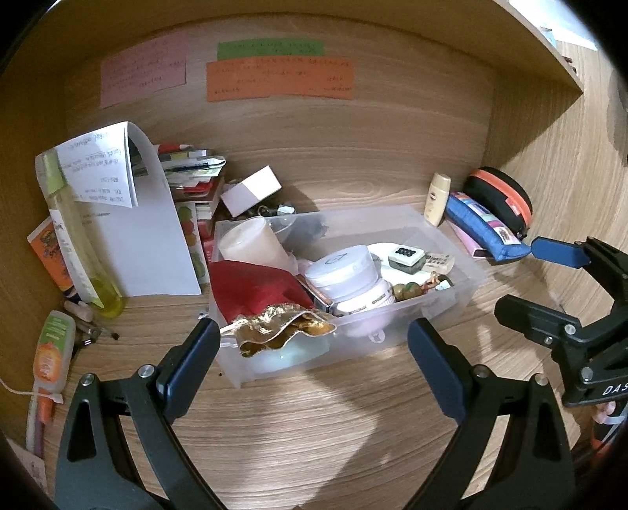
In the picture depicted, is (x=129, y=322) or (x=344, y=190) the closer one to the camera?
(x=129, y=322)

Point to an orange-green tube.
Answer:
[53, 349]

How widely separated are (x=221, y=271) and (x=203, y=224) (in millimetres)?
107

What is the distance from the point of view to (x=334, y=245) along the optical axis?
0.324m

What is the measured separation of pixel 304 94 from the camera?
28.5 cm

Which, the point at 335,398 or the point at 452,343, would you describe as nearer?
the point at 335,398

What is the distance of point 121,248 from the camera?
0.218 m

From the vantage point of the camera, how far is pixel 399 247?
0.838 ft

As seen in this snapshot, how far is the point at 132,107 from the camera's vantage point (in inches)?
8.67

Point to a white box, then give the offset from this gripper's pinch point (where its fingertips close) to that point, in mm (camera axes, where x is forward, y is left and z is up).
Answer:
[251, 190], offset (151, 77, 114)

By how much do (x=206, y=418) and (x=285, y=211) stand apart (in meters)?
0.261

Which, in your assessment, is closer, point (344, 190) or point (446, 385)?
point (446, 385)

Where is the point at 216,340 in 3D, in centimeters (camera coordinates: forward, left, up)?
(9.8, 4.5, -3.8)

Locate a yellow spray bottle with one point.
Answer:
(83, 243)

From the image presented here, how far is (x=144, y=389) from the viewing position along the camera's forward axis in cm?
5.3

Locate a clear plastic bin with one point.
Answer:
[444, 310]

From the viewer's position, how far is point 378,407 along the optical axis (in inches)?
6.89

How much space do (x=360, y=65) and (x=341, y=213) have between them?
0.756 ft

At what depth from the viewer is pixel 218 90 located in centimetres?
25.2

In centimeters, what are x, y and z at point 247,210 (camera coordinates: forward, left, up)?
(29.8, 8.6, 5.8)

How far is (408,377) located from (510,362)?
0.139 m
